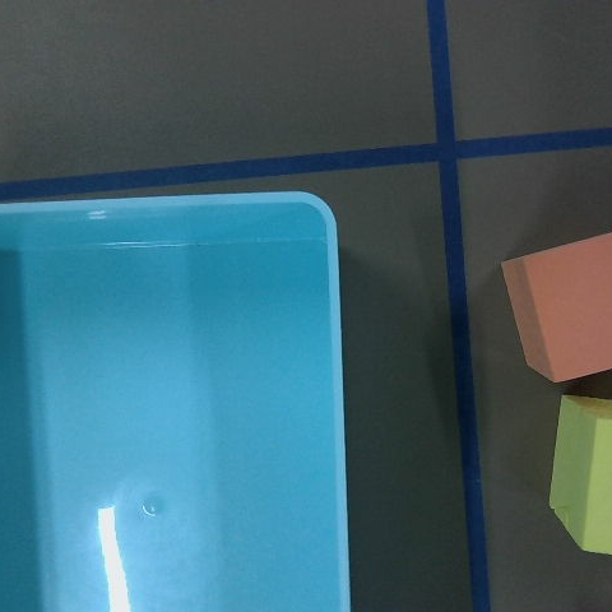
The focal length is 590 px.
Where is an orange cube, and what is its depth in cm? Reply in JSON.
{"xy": [593, 298], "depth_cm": 27.2}
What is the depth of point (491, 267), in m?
0.33
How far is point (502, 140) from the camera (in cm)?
32.6
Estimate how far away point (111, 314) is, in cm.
33.9
